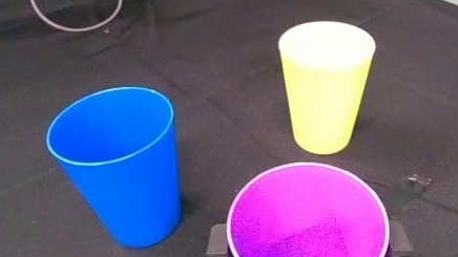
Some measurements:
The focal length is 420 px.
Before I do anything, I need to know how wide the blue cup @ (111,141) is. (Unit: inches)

2.3

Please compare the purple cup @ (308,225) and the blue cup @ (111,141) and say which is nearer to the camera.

purple cup

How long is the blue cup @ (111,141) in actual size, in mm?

93

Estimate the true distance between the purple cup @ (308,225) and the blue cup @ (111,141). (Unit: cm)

13.2

